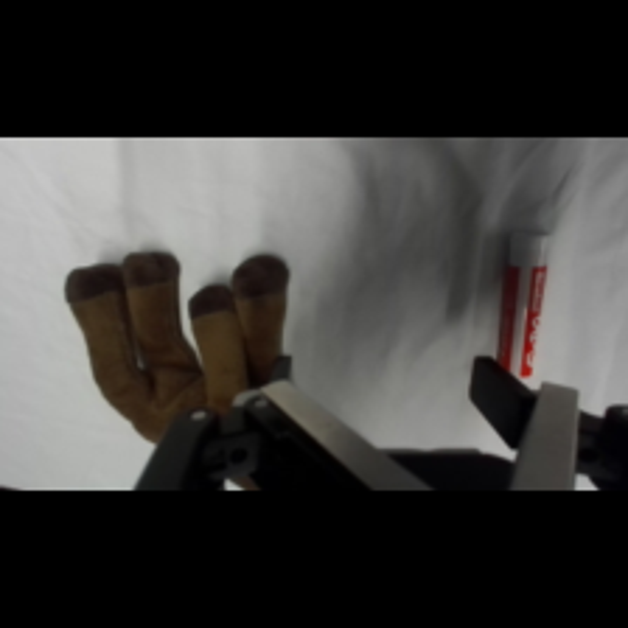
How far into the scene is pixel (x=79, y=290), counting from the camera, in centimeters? 19.5 cm
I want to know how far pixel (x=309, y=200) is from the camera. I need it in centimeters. 19.9 cm
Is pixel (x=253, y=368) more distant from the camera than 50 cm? no
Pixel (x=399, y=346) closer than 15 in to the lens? yes
